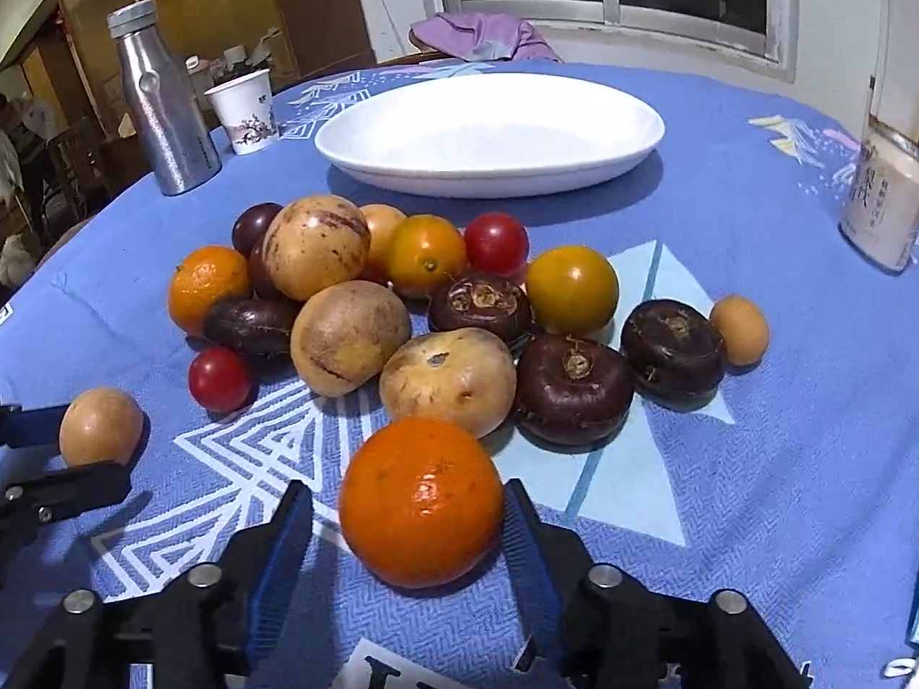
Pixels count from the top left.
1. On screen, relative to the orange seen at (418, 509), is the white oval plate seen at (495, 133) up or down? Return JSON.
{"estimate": "up"}
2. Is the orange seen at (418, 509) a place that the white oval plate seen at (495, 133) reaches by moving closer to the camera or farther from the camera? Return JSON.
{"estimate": "closer"}
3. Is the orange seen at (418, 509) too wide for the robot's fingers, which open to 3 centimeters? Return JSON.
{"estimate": true}
